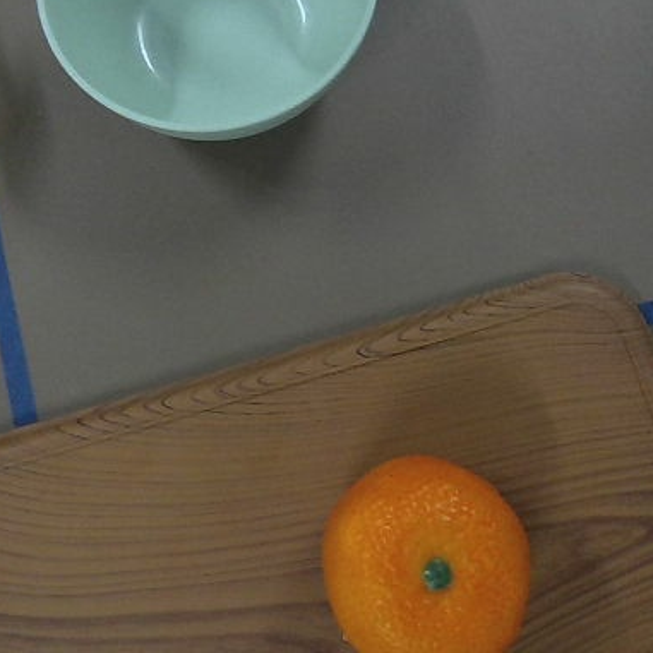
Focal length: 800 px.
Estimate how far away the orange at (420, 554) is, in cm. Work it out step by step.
Physical size ≈ 6.3 cm
Opposite edges: (323, 554), (528, 554)
Size in the image = 528 − 323 = 205 px
Distance = focal length × physical size / size in the image = 800 × 6.3 / 205 = 24.6 cm
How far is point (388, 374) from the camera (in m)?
0.294
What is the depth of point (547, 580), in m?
0.280
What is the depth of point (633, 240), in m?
0.314
